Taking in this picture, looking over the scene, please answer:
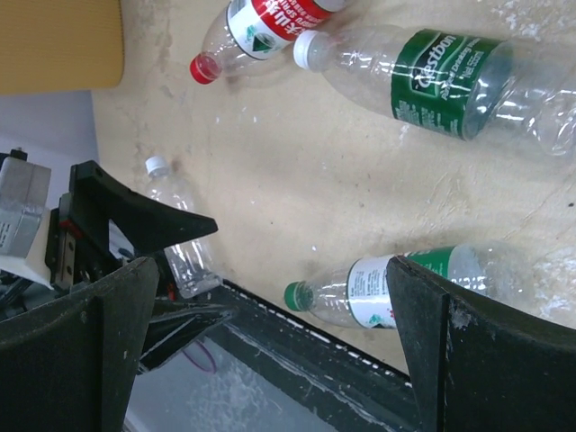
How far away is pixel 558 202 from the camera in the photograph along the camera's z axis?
270 mm

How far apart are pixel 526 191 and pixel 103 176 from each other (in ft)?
1.028

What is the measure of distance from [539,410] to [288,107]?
384 millimetres

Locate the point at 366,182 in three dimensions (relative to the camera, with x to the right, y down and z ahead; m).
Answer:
(0.074, -0.032, 0.371)

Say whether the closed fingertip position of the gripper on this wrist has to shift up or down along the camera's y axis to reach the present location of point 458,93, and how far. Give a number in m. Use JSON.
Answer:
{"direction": "up", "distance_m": 0.093}

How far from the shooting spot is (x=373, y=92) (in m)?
0.291

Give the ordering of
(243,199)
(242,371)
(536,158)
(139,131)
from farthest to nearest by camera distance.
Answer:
(139,131) → (242,371) → (243,199) → (536,158)

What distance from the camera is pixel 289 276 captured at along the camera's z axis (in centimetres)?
47.3

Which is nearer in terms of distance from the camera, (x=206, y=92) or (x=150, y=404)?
(x=206, y=92)

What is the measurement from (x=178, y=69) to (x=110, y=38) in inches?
6.58

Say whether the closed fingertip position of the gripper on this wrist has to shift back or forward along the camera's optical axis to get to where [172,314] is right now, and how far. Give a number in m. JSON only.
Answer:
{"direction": "forward", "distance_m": 0.114}

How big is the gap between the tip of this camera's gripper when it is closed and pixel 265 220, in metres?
0.333

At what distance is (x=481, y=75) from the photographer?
0.765ft

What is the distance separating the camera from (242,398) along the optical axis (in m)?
0.588

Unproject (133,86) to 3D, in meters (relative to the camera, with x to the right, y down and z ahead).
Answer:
(-0.257, -0.214, 0.637)

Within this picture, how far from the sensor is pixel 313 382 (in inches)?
18.44

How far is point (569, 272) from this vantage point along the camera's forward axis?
274 millimetres

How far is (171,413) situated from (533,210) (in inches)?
30.75

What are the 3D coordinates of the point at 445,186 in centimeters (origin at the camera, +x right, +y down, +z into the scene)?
(12.8, -2.4, 32.1)

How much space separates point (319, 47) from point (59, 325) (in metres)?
0.305

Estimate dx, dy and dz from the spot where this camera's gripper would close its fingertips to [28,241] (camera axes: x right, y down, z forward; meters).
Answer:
(-0.136, -0.004, 0.057)

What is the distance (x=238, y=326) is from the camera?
55.8 centimetres

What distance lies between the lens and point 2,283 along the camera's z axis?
25.2cm

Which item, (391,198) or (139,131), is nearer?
(391,198)

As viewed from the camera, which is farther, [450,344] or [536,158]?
[536,158]

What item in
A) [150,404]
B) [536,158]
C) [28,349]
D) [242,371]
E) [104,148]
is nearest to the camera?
[28,349]

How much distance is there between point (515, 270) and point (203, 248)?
16.37 inches
